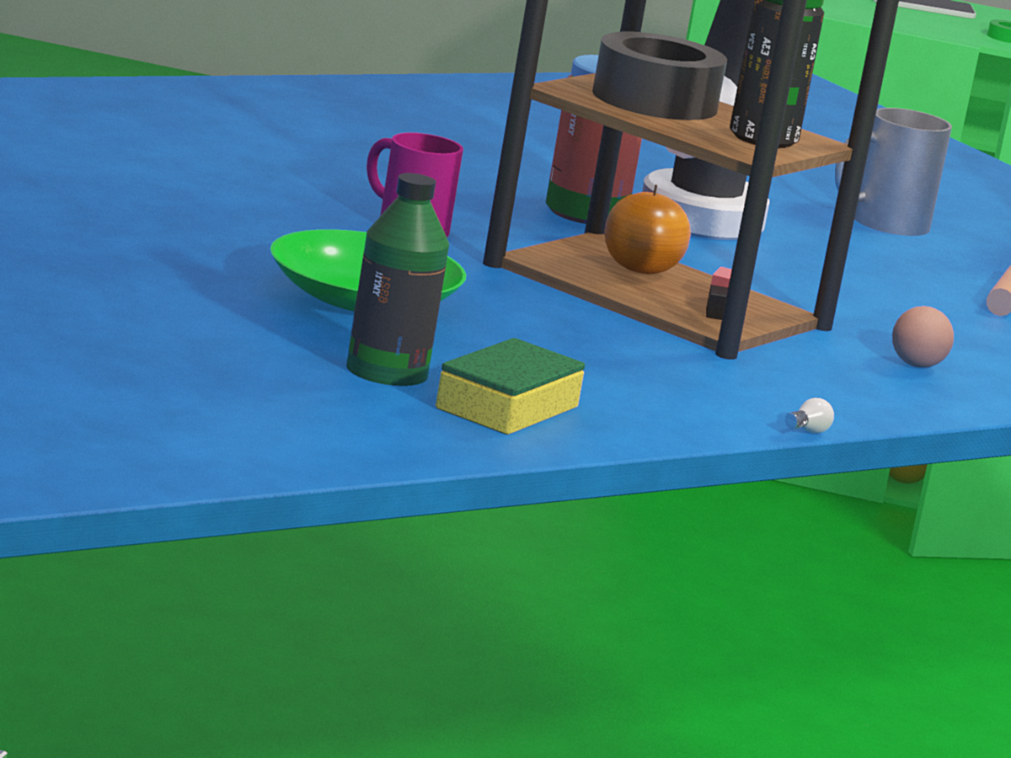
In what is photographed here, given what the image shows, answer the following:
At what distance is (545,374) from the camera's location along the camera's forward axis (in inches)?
101.39

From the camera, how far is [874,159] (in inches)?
128.34

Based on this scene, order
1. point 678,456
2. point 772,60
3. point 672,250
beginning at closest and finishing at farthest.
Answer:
point 678,456
point 772,60
point 672,250

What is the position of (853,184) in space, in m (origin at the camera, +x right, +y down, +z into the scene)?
(0.306, -0.171, 2.882)

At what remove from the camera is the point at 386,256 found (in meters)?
2.58

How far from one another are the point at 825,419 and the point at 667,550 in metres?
1.73

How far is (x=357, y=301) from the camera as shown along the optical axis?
2.61 m

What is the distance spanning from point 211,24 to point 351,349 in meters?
3.73

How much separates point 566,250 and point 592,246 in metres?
0.04

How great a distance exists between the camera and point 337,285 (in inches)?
106.96

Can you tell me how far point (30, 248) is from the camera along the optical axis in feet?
9.14

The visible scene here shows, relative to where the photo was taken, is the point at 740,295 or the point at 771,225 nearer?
the point at 740,295

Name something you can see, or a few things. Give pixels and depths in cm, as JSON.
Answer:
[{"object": "sponge", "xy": [510, 386], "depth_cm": 253.6}]

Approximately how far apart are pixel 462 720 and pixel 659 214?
1012 mm

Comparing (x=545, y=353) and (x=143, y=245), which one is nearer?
(x=545, y=353)

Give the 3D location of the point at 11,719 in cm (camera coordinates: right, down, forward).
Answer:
(-54.1, 37.3, 358.4)

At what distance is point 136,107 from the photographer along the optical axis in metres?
3.26

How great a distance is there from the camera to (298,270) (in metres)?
2.81
